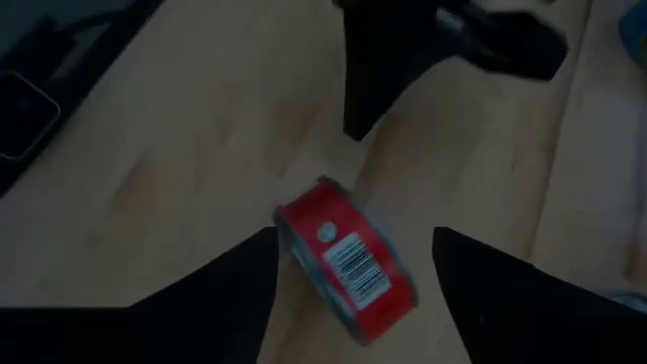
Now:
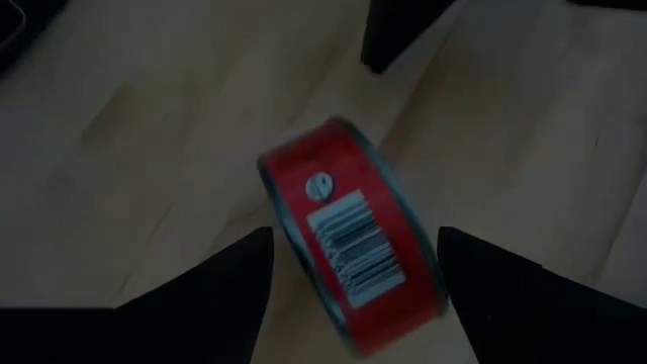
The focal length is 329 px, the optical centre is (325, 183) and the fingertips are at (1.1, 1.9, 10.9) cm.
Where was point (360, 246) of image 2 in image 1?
[359, 269]
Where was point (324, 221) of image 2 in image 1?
[334, 256]
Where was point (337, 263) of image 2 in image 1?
[346, 282]
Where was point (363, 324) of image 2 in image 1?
[367, 318]
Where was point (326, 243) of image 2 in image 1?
[337, 270]
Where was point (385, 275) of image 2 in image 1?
[378, 285]
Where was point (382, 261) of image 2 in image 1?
[374, 276]
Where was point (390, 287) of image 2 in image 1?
[382, 292]
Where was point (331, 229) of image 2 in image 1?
[340, 261]
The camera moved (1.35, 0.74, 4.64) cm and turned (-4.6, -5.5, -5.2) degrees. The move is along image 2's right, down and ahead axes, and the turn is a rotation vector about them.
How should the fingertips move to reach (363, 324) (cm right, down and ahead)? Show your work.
Same point in image 1: (367, 318)
Lens distortion: small
Without the rotation = (367, 318) rotated by (4.6, 5.5, 5.2) degrees = (387, 294)
Shift in y = 294 - 324 = -30 px
Pixels from centre = 294 - 183 = 111 px
Depth = (focal length * move down - pixels from centre * move ahead) / shift = (329 * 0.74 - 111 * 4.64) / (-30) = (243.46 - 515.04) / (-30) = -271.58 / (-30) = 9.1 cm
Right of the camera = (x - centre x) * depth / focal length = (363 - 325) * 9.1 / 329 = 1.1 cm
Down from the camera = (y - centre y) * depth / focal length = (324 - 183) * 9.1 / 329 = 3.9 cm
From the fingertips = (right, down, depth) - fingertips = (1.1, 3.9, 9.1) - (1.1, 1.9, 10.9) = (0.0, 2.0, -1.8) cm
Is that point where the fingertips would close? maybe
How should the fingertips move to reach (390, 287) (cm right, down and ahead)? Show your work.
Same point in image 1: (382, 292)
Lens distortion: small
Without the rotation = (382, 292) rotated by (4.6, 5.5, 5.2) degrees = (404, 271)
Shift in y = 271 - 287 = -16 px
Pixels from centre = 271 - 183 = 88 px
Depth = (focal length * move down - pixels from centre * move ahead) / shift = (329 * 0.74 - 88 * 4.64) / (-16) = (243.46 - 408.32) / (-16) = -164.86 / (-16) = 10.3 cm
Right of the camera = (x - centre x) * depth / focal length = (390 - 325) * 10.3 / 329 = 2.0 cm
Down from the camera = (y - centre y) * depth / focal length = (287 - 183) * 10.3 / 329 = 3.3 cm
From the fingertips = (right, down, depth) - fingertips = (2.0, 3.3, 10.3) - (1.1, 1.9, 10.9) = (0.9, 1.4, -0.6) cm
Is that point where the fingertips would close? maybe
